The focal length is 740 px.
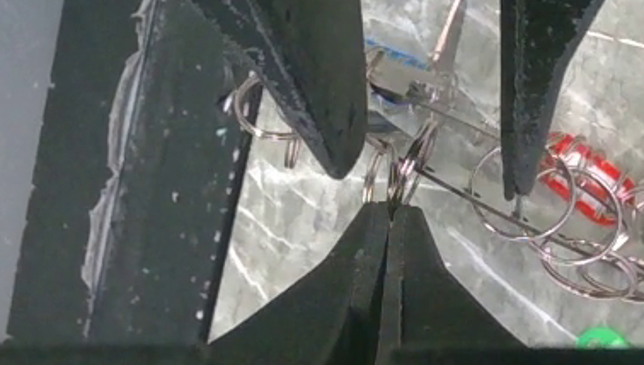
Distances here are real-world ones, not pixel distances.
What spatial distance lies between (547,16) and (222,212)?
0.295 m

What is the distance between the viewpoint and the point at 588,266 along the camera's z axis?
29.8 cm

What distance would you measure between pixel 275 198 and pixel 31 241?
0.146 metres

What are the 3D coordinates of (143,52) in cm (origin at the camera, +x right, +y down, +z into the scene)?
(-8.7, -6.5, 37.5)

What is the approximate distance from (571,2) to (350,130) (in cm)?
5.8

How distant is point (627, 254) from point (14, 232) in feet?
1.041

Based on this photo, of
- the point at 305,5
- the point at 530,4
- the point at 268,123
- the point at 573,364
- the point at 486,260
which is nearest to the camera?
the point at 573,364

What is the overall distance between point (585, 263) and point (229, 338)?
244 mm

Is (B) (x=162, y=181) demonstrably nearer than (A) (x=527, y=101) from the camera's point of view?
No

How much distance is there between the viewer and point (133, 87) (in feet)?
1.248

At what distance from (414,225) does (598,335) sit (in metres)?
0.208

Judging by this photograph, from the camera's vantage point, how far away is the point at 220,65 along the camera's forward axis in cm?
36.2

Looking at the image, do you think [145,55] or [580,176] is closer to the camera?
[580,176]

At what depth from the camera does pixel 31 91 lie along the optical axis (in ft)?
1.341

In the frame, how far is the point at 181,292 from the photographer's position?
0.385 meters

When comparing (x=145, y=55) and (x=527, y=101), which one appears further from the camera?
(x=145, y=55)

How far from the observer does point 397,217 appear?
0.430 feet

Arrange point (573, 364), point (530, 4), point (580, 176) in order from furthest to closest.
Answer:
point (580, 176)
point (530, 4)
point (573, 364)

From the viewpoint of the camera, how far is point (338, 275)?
10.4cm

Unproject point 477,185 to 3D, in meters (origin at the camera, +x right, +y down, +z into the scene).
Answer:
(0.068, 0.001, 0.315)

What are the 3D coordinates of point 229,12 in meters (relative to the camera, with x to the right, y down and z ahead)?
(-0.012, -0.023, 0.100)

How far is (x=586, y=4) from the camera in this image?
85 mm

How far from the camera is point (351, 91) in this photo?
0.134 m
